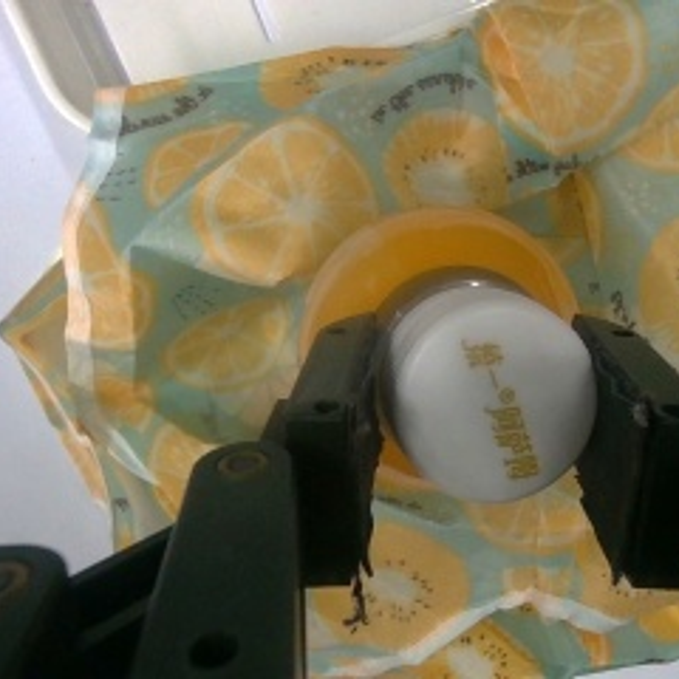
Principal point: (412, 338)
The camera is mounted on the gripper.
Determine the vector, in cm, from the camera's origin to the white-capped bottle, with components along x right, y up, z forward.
1.1, -1.0, 8.9
